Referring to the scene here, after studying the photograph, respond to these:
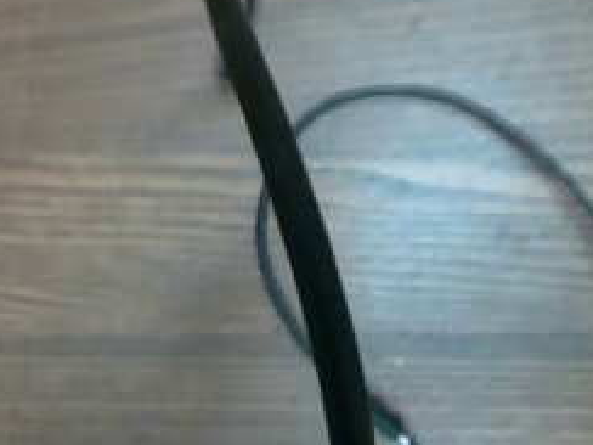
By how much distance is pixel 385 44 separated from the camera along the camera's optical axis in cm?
32.9

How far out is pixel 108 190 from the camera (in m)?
0.33

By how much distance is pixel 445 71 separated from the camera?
32.8cm

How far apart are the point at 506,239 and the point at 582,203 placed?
0.04 m

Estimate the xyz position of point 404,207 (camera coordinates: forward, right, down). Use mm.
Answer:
(327, 46, -6)

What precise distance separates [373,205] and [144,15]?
121 millimetres

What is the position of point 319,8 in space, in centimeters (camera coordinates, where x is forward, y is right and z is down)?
(33.0, 1.0, -8.8)

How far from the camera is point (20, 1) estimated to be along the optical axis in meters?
0.33

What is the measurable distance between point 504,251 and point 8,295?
20.2 cm

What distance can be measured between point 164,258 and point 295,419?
8.4 centimetres

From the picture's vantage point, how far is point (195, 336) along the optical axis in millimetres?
326

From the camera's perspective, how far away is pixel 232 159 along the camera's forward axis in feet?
1.08

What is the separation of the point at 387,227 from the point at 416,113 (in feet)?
0.16

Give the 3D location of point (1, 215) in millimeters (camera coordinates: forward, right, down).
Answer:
(329, -117, -3)

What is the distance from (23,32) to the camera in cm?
33.1

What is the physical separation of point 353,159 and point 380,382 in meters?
0.09

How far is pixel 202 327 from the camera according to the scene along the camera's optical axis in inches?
12.83

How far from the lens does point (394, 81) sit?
32.9cm
